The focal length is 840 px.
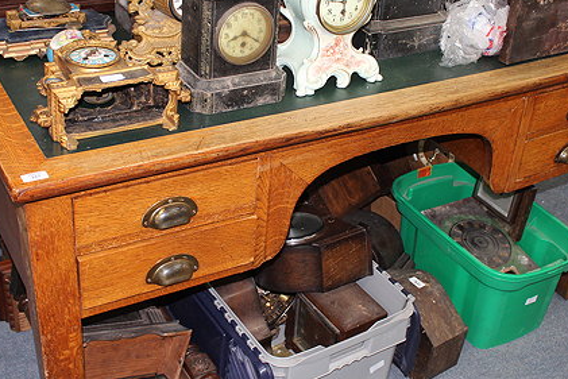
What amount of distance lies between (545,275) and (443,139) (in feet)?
1.74

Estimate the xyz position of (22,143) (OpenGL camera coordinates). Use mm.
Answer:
(-550, 96, -1755)

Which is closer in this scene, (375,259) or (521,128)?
(521,128)

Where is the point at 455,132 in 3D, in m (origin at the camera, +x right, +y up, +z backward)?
(0.45, 0.15, -2.21)

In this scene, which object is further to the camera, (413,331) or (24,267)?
(413,331)

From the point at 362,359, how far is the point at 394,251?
58 centimetres

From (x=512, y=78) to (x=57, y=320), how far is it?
129 centimetres

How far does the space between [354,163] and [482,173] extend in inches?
22.0

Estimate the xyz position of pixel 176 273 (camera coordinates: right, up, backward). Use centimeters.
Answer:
(-25, -19, -192)

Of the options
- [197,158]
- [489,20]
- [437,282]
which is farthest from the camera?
[437,282]

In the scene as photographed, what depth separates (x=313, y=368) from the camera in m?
2.27

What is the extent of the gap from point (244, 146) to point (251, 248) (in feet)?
1.05

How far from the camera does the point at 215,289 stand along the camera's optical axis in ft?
8.00

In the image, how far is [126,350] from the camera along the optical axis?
2.25 meters

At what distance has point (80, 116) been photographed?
72.7 inches

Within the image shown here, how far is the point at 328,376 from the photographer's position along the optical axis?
2.36m

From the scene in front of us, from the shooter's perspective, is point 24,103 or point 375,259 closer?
point 24,103

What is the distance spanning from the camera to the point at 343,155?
6.73 ft

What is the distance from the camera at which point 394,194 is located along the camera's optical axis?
289cm

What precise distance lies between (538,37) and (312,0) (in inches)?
27.3

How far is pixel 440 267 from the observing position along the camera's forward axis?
2815 mm

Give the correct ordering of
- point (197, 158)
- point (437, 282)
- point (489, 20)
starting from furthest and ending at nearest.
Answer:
1. point (437, 282)
2. point (489, 20)
3. point (197, 158)

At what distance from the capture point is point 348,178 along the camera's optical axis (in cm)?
286
